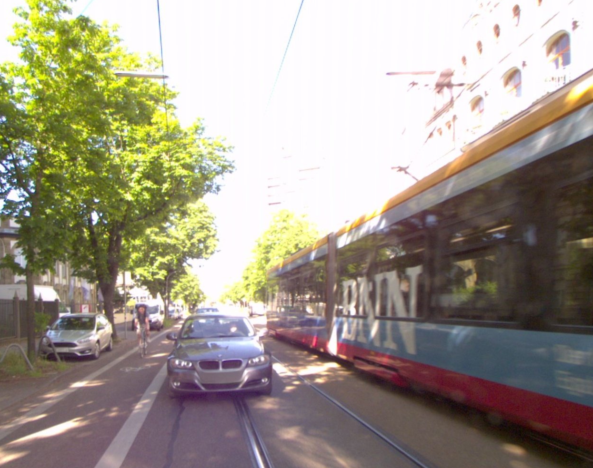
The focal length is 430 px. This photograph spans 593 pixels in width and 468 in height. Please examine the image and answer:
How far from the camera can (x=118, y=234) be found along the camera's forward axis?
1814 centimetres

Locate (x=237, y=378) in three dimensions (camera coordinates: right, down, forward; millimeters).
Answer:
(-889, 2185, 6263)

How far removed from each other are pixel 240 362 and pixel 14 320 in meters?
16.0

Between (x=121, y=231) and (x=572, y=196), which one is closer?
(x=572, y=196)

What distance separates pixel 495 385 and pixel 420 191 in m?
2.92

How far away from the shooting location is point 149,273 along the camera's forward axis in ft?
113

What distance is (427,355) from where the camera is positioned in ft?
19.6

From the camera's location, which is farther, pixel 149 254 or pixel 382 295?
pixel 149 254

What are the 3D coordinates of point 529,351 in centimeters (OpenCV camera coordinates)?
(206, 110, 422)

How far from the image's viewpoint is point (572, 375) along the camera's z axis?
12.4ft

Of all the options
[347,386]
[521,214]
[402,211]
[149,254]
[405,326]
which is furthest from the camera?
[149,254]

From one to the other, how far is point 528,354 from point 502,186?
1681 millimetres

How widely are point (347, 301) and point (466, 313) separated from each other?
4462 mm

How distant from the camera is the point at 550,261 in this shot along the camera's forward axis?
764cm

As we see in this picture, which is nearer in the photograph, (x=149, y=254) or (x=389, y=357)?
(x=389, y=357)

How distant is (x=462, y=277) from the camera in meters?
5.46

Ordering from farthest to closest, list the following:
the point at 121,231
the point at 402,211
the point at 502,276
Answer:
the point at 121,231
the point at 402,211
the point at 502,276

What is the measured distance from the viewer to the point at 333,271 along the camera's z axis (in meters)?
10.4

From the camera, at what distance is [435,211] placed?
610cm

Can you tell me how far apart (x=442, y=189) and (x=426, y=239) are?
66 cm

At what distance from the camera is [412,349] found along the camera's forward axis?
6.40m

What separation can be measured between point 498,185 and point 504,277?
3.04 feet

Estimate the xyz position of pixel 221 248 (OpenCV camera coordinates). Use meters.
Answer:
(-7.90, 1.52, 44.31)
